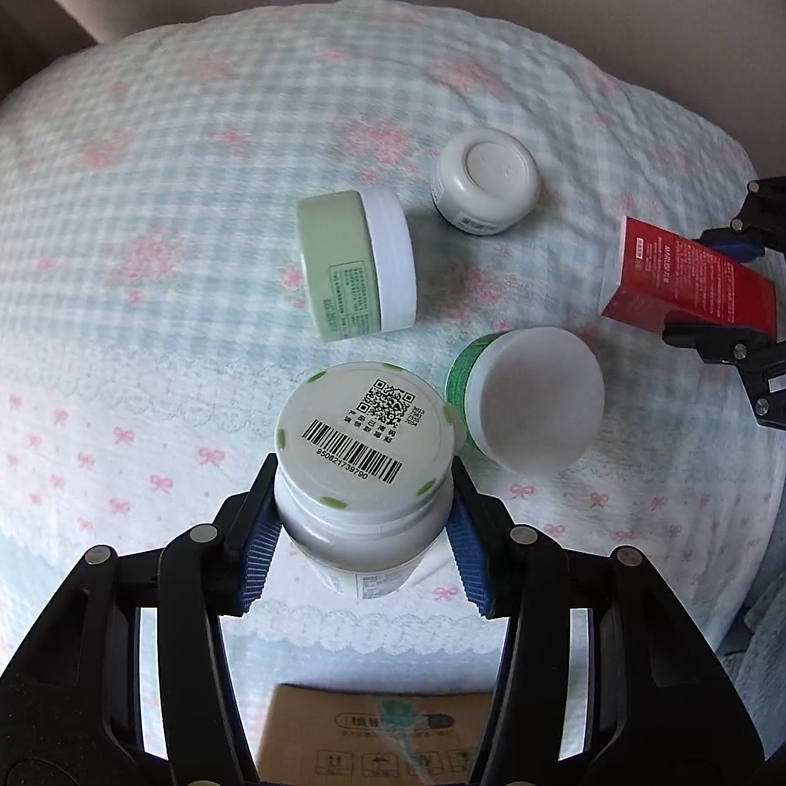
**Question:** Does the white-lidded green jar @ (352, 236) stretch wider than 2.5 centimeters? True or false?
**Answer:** True.

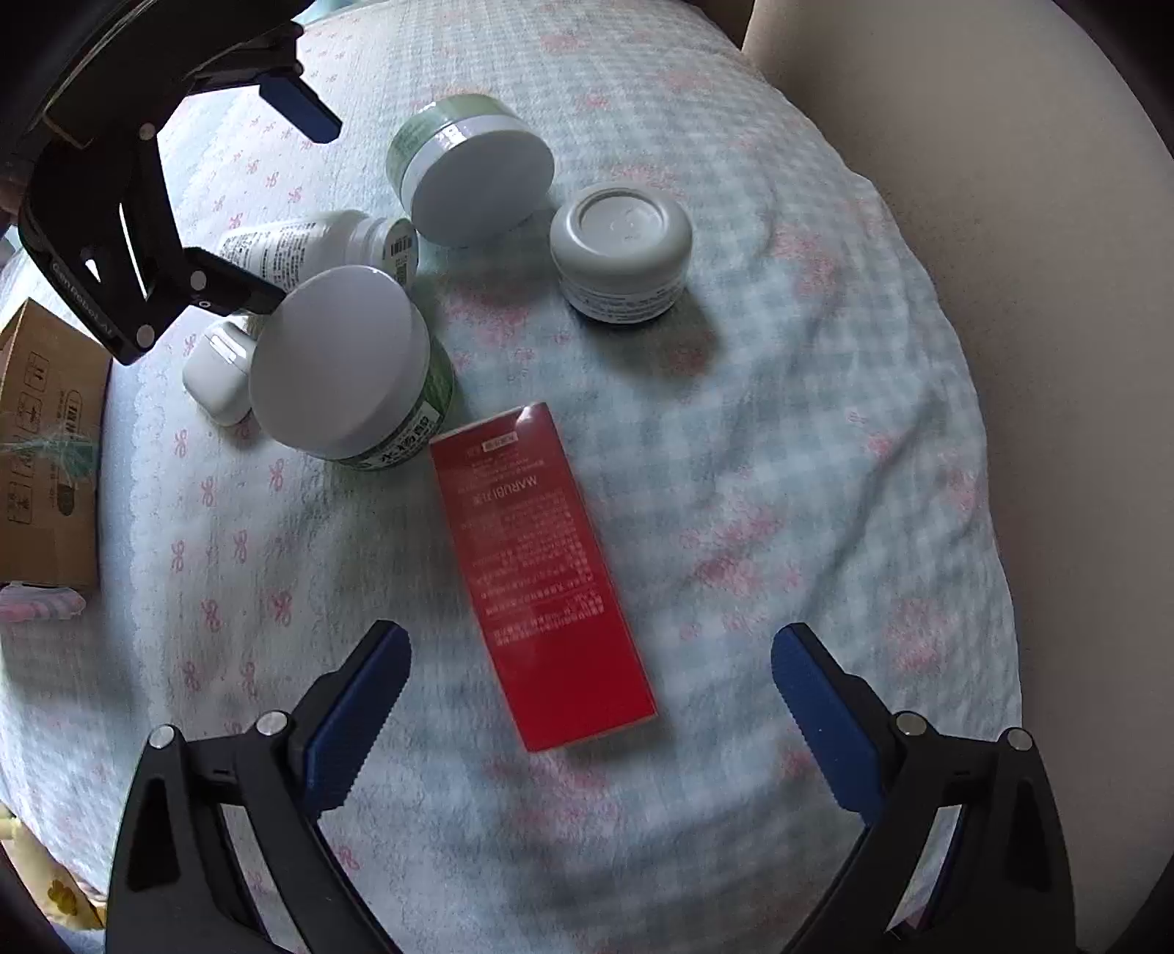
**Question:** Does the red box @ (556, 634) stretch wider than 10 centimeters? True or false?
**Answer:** False.

